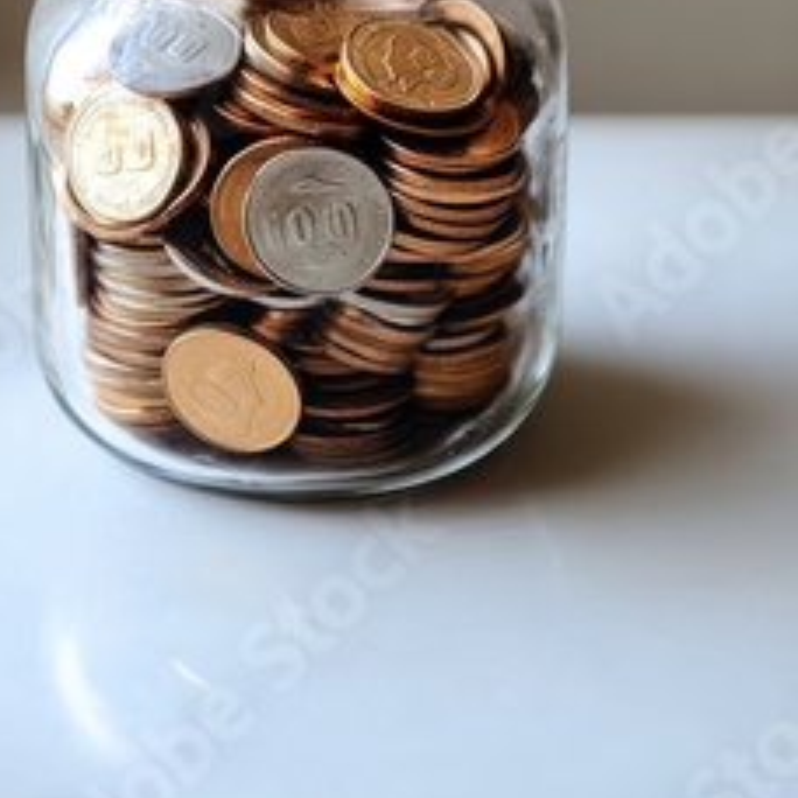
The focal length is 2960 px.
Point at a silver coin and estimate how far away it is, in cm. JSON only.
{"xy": [320, 222], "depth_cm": 46.0}
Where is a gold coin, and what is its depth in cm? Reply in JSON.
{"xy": [411, 71], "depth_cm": 47.0}
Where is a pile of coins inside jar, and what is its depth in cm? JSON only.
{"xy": [295, 218], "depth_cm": 46.0}
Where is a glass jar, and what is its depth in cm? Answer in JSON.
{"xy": [295, 131], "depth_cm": 46.4}
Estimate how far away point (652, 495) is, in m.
0.49
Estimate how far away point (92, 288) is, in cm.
48.3
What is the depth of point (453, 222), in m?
0.47
